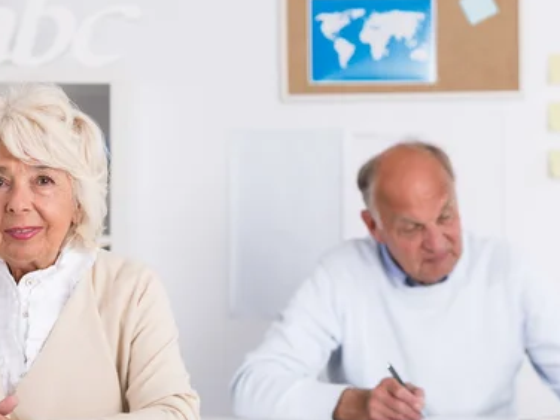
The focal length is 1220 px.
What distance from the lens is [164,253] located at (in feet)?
12.0

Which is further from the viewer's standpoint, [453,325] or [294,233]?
[294,233]

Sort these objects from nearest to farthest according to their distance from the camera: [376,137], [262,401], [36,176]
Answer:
[36,176] → [262,401] → [376,137]

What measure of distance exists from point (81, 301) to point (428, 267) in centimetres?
112

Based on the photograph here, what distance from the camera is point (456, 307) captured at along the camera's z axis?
2.91 m

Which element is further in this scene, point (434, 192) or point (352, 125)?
point (352, 125)

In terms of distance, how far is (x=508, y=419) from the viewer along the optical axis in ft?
9.03

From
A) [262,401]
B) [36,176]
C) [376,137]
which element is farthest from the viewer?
[376,137]

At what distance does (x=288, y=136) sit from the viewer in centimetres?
364

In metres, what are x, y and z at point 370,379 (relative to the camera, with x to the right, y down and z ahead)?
(0.22, 0.40, 2.91)

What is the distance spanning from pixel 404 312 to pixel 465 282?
0.55 feet

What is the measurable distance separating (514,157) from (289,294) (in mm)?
783

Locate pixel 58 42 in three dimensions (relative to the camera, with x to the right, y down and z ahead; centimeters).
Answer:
(-63, -48, 346)

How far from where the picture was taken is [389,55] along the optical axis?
12.0ft

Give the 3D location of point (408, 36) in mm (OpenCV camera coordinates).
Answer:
(383, -516, 3634)

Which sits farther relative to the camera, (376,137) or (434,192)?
(376,137)

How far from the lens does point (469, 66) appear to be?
143 inches

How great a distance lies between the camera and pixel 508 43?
3.62m

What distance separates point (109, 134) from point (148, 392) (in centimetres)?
158

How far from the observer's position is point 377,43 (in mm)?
3647

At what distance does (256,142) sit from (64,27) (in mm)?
656

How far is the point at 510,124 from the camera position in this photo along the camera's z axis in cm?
363

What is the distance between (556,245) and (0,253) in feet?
6.70
